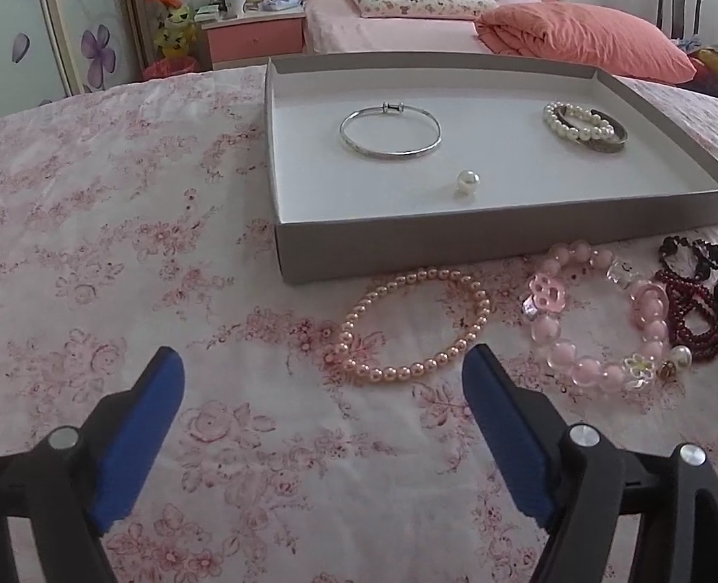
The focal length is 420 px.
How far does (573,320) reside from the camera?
6.98 inches

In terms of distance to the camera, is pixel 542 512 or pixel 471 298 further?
pixel 471 298

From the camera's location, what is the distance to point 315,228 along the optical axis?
162 millimetres

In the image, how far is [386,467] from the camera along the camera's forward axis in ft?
0.45

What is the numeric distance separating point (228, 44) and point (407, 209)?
182.1cm

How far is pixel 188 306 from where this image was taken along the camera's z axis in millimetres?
175

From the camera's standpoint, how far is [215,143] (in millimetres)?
266

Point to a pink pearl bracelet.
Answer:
(416, 326)

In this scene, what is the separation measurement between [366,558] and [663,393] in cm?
14.3

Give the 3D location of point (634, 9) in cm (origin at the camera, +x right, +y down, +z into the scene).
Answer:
(201.4, -187.5, 198.3)

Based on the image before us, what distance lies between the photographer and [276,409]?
0.15 m

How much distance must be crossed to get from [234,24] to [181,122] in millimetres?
1651

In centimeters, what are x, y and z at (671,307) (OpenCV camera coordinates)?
(16.3, 1.3, 17.5)

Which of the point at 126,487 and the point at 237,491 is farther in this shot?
the point at 237,491

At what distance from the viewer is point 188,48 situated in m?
1.64

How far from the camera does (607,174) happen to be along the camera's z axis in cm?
25.6

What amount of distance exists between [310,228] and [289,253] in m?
0.02
